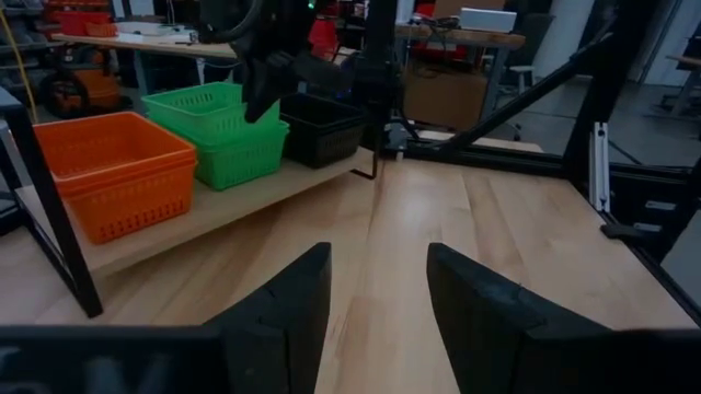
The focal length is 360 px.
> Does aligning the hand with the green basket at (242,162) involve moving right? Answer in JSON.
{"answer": false}
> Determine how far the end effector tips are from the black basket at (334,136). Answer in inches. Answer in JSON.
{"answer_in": 14.4}
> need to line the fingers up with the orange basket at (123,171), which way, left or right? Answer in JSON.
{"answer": "left"}
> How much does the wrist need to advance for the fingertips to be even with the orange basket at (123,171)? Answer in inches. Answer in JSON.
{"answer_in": 7.2}
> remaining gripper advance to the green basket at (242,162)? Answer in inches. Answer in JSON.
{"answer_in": 11.8}
